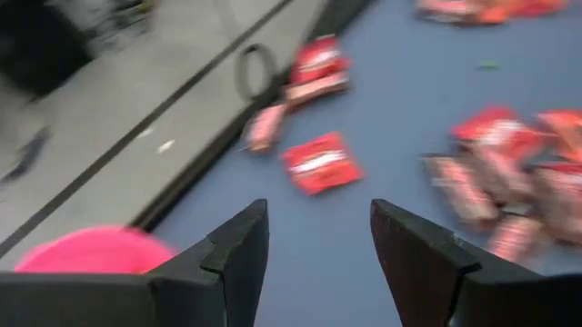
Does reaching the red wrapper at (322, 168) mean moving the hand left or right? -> Right.
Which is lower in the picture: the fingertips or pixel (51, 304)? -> Pixel (51, 304).
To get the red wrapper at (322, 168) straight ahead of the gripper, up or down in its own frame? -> Down.
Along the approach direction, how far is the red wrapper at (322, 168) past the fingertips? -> 9.2 inches.
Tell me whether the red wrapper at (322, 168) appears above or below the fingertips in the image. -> Above.
